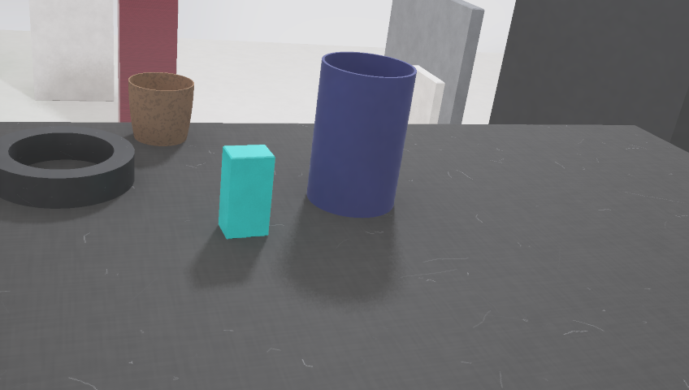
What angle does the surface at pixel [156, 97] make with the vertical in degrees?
1 deg

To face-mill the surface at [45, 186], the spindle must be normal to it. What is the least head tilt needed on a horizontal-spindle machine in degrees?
0 deg

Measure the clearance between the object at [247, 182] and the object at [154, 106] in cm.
15.3 centimetres

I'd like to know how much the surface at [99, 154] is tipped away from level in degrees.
90 deg

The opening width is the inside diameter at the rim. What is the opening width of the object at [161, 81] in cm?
5.6 centimetres

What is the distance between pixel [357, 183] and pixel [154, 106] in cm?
20.4 centimetres

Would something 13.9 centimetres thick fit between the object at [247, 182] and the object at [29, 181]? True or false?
false

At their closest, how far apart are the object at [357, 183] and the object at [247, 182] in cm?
5.6 centimetres

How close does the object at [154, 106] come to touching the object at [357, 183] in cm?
13.4 centimetres

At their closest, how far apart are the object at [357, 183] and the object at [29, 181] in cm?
13.9 centimetres

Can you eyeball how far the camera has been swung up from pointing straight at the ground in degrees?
66 deg

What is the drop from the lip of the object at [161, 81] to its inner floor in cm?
5.2 centimetres

